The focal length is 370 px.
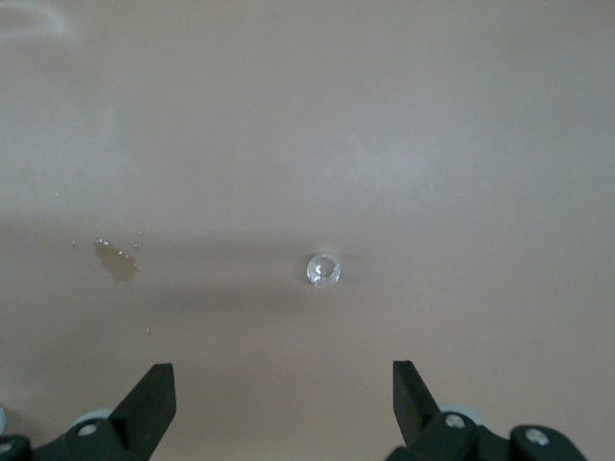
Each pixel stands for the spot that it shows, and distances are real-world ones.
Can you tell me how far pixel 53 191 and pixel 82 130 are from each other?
11.9 centimetres

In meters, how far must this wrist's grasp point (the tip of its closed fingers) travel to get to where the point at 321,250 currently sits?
0.47

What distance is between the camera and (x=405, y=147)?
601 mm

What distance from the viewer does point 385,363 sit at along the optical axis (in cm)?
64.3

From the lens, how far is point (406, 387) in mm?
130

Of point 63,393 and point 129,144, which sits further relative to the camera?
point 63,393

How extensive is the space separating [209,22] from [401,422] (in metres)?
0.64

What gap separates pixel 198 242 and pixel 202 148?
0.16 m

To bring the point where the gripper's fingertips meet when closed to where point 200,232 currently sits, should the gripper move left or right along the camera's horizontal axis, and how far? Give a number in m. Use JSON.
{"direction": "left", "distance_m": 0.175}

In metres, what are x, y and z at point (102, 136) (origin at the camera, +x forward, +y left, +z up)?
(0.624, 0.351, 0.161)

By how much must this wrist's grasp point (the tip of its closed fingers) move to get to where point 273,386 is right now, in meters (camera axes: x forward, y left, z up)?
(0.493, 0.053, -0.214)

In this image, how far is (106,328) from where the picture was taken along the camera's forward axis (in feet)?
2.17

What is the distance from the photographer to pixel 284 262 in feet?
2.07

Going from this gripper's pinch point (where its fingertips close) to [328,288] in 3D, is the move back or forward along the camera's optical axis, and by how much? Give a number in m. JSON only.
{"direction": "forward", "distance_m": 0.469}

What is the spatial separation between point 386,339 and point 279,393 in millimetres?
213

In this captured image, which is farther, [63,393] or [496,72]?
[63,393]

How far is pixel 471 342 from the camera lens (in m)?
0.63

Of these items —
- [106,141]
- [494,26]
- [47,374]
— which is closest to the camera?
[494,26]

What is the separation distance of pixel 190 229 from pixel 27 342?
0.38 m

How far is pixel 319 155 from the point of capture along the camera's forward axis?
61.0 cm

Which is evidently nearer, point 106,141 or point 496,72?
point 496,72

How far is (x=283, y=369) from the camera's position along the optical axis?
652mm

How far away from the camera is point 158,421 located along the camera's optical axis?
0.462 ft

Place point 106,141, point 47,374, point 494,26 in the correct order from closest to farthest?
point 494,26, point 106,141, point 47,374

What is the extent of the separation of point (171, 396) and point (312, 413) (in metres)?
0.55

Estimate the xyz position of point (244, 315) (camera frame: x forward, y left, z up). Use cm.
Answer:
(64.5, 11.3, -14.5)

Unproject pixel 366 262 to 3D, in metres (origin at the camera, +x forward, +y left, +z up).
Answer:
(0.625, -0.095, -0.051)
